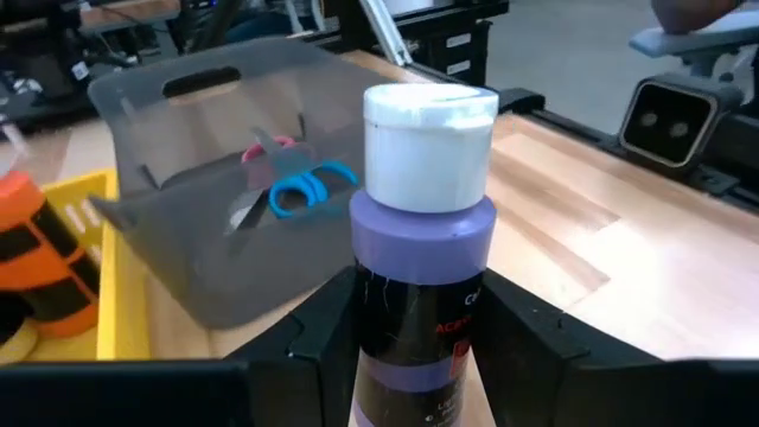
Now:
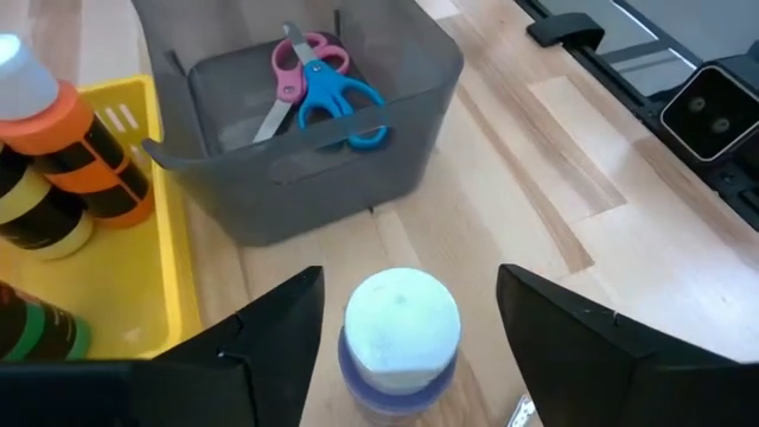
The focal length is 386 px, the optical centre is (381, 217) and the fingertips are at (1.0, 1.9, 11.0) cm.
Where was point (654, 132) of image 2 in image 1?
[622, 157]
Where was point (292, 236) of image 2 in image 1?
[262, 314]
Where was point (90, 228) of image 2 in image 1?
[32, 341]
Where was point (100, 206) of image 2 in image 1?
[46, 307]
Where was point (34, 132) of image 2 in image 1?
out of view
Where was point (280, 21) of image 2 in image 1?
[248, 130]
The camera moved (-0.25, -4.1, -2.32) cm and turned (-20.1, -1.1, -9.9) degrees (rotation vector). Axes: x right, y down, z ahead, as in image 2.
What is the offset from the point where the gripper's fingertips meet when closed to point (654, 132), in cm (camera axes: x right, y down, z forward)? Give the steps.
Match in image 1: (622, 157)
Lens distortion: small
Without the rotation = (622, 157) rotated by (20.1, 1.1, 9.9) degrees = (679, 54)
Parallax in y = 54 - 132 = -78 px
Pixels from centre = 54 - 217 = -163 px
Depth = (focal length × move down - pixels from centre × move ahead) / parallax = (386 × (-4.1) - (-163) × (-2.32)) / (-78) = (-1582.6 - 378.16) / (-78) = -1960.76 / (-78) = 25.1 cm
Right of the camera ≈ 18.0 cm
Down from the camera ≈ -5.6 cm
From the fingertips = (right, down, depth) - fingertips = (18.0, -5.6, 25.1) - (1.0, 1.9, 11.0) = (17.0, -7.5, 14.1) cm
Between the fingers? no
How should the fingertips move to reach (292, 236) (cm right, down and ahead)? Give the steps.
Match in image 1: (262, 314)
Lens distortion: small
Without the rotation = (262, 314) rotated by (20.1, 1.1, 9.9) degrees = (269, 156)
Parallax in y = 156 - 236 = -80 px
Pixels from centre = 156 - 217 = -61 px
Depth = (focal length × move down - pixels from centre × move ahead) / parallax = (386 × (-4.1) - (-61) × (-2.32)) / (-80) = (-1582.6 - 141.52) / (-80) = -1724.12 / (-80) = 21.6 cm
Right of the camera = (x - centre x) × depth / focal length = (292 - 381) × 21.6 / 386 = -5.0 cm
Down from the camera = (y - centre y) × depth / focal length = (236 - 217) × 21.6 / 386 = 1.1 cm
From the fingertips = (right, down, depth) - fingertips = (-5.0, 1.1, 21.6) - (1.0, 1.9, 11.0) = (-6.0, -0.8, 10.6) cm
Between the fingers? no
